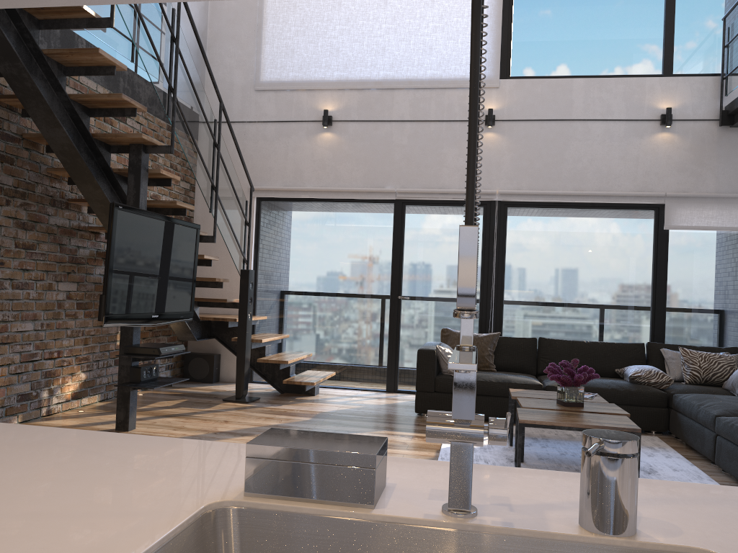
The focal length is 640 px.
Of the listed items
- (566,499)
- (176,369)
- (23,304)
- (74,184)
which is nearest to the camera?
(566,499)

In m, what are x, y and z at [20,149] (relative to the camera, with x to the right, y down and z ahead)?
(-2.41, -0.95, 4.41)

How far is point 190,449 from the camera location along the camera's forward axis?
4.03ft

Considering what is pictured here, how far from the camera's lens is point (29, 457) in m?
1.12

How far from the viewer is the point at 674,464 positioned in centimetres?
416

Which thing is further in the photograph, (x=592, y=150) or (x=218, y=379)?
(x=218, y=379)

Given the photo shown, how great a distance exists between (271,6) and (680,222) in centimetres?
485

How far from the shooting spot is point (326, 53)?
22.6ft

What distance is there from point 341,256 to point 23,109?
3.38 metres

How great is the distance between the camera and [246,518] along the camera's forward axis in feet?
3.09

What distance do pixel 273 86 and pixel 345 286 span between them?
2.32 metres

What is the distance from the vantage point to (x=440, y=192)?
6.62m

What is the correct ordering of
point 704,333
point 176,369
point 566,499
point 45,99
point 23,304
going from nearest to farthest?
point 566,499
point 45,99
point 23,304
point 704,333
point 176,369

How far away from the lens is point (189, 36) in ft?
22.0

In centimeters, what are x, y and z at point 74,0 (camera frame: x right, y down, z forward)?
(-126, -122, 273)

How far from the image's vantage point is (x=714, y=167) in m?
6.21

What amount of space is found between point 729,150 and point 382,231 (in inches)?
137

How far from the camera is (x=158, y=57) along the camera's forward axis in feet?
14.0

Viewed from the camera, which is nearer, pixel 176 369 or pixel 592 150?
pixel 592 150

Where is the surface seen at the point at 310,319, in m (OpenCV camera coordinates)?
(-0.63, 0.36, 6.93)

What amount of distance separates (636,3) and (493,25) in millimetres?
1430

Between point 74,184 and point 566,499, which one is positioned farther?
point 74,184

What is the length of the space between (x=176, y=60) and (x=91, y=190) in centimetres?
109
